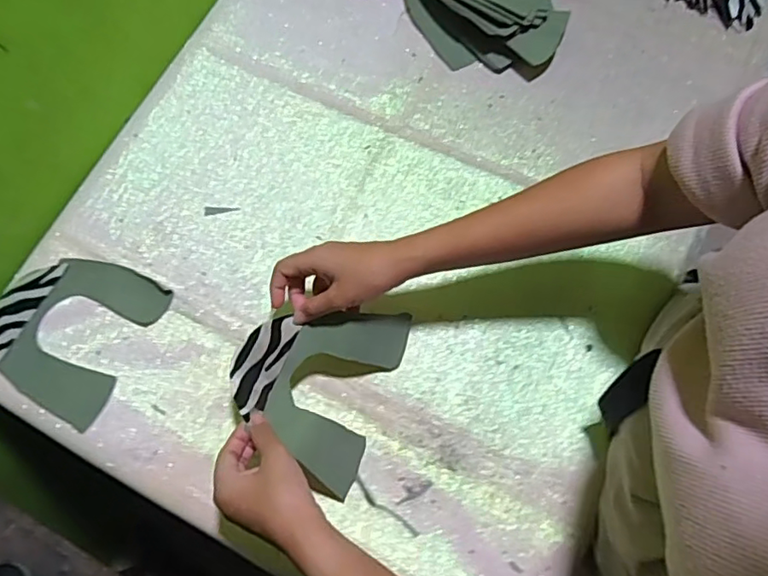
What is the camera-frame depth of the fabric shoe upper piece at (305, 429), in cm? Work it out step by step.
Edges: (340, 313), (339, 501)
Actual span across the line of sight ~ 16.8 cm
Apparent span = sqrt((340 - 339)**2 + (501 - 313)**2) = 188 px
Focal length ~ 570 px
Distance from the camera = focal length * actual span / apparent span = 570 * 16.8 / 188 = 50.9 cm
